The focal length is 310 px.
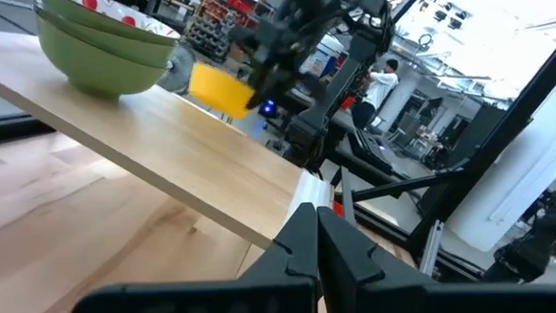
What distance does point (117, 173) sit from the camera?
1.712 feet

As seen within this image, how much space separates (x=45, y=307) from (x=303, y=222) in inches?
12.19

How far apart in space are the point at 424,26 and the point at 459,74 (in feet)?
2.664

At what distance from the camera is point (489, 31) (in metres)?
3.929

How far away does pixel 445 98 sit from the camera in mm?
4097

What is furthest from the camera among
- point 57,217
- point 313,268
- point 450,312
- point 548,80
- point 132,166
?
point 548,80

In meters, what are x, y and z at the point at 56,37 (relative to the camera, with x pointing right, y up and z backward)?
(-0.194, 0.104, -0.280)

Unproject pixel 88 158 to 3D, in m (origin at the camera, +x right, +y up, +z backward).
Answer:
(-0.309, -0.003, -0.514)

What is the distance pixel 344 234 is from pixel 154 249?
15.53 inches

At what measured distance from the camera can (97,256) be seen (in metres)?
0.357

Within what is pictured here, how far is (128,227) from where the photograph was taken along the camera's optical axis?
425 millimetres

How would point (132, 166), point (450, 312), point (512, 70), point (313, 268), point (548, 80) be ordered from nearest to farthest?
point (450, 312) < point (313, 268) < point (132, 166) < point (548, 80) < point (512, 70)

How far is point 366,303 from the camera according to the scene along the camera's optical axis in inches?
2.21

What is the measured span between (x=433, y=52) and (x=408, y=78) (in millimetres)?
476

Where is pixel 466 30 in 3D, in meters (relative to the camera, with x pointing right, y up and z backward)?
(2.513, 1.679, -4.017)

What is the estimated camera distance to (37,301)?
0.280 m

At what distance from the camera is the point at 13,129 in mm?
467

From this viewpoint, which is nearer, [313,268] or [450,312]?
[450,312]

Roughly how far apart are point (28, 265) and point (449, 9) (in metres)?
5.003

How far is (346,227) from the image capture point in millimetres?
84

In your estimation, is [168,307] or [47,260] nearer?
[168,307]

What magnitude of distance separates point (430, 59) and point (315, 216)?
4.752 metres
